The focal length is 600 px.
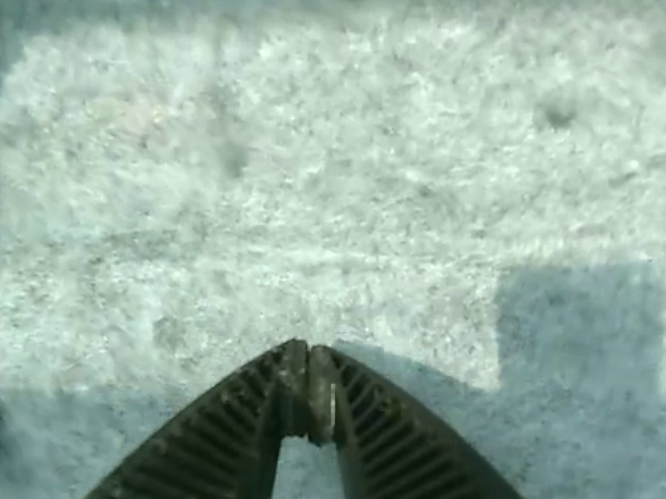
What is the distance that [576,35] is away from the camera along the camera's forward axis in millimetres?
120

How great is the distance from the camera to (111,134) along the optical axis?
135 mm

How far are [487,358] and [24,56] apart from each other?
0.12 meters

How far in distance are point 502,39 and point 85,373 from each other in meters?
0.13

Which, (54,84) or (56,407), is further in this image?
(56,407)

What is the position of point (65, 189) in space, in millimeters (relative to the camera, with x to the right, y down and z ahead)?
(-61, -14, 140)

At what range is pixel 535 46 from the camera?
121mm

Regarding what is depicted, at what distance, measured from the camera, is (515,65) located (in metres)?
0.12

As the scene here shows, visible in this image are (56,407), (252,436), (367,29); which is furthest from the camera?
(56,407)

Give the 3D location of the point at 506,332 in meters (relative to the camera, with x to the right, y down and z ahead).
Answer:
(0.041, 0.020, 0.139)

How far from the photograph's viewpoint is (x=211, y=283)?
5.64 inches

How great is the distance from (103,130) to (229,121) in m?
0.03

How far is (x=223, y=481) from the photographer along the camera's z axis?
0.09 metres

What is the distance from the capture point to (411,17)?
12.3 cm

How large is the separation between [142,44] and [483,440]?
12.1 cm

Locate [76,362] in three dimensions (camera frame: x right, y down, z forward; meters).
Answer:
(-0.064, 0.028, 0.152)

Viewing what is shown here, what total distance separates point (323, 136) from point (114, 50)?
1.89 inches

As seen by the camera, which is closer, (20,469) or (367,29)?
(367,29)

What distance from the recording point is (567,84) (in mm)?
123

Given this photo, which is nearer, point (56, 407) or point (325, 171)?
point (325, 171)

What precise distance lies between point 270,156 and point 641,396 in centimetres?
10.3

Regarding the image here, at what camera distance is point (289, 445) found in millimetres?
153

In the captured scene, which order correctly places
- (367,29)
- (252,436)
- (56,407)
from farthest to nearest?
(56,407), (367,29), (252,436)
